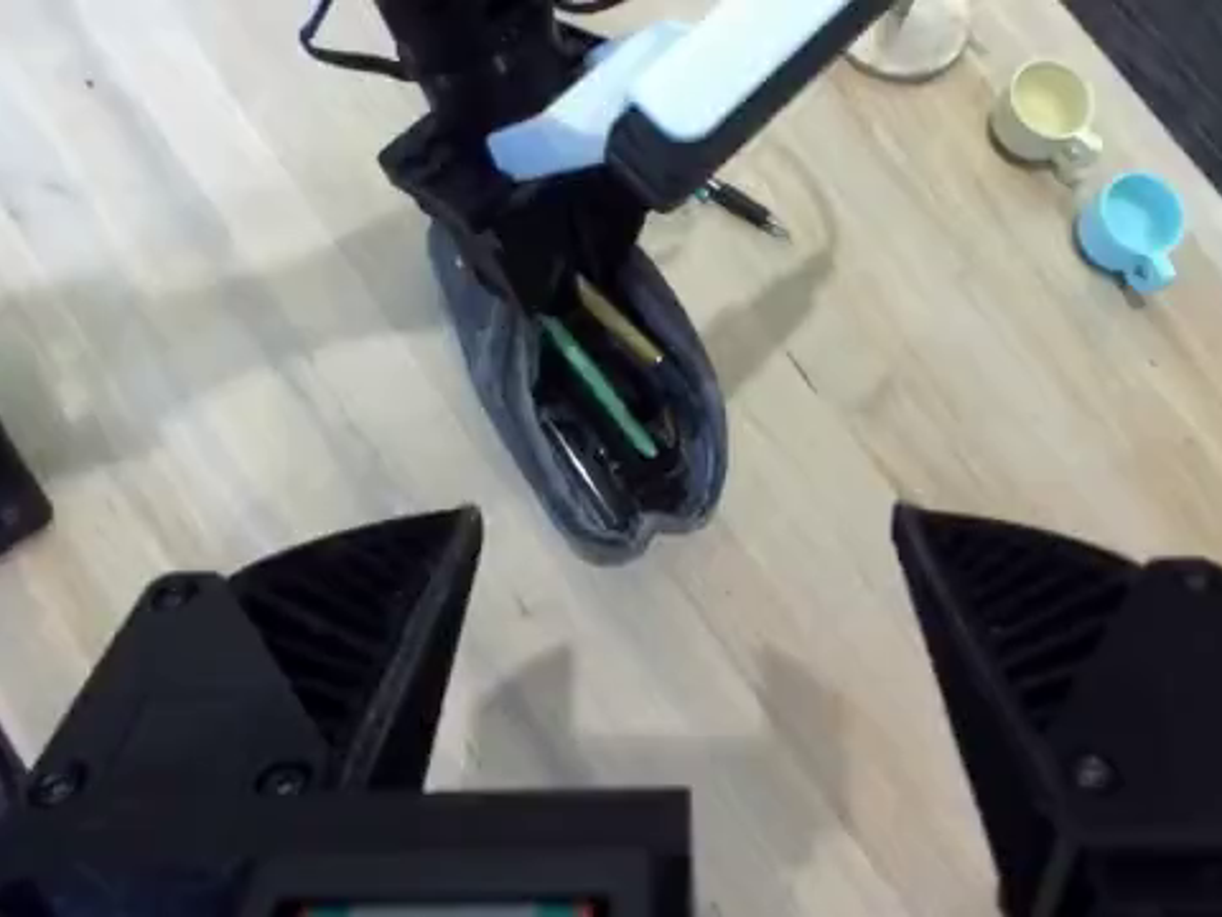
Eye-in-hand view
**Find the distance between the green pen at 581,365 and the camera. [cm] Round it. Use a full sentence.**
In camera coordinates, the green pen at 581,365 has a depth of 50 centimeters.

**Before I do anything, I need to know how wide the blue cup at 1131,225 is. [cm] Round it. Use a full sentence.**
A gripper closing on the blue cup at 1131,225 needs an opening of about 5 centimeters.

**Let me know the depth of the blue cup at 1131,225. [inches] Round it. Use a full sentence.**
The blue cup at 1131,225 lies at roughly 23 inches from the camera.

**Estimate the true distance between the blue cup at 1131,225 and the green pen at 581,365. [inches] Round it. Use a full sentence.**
The direct distance between the blue cup at 1131,225 and the green pen at 581,365 works out to 14 inches.

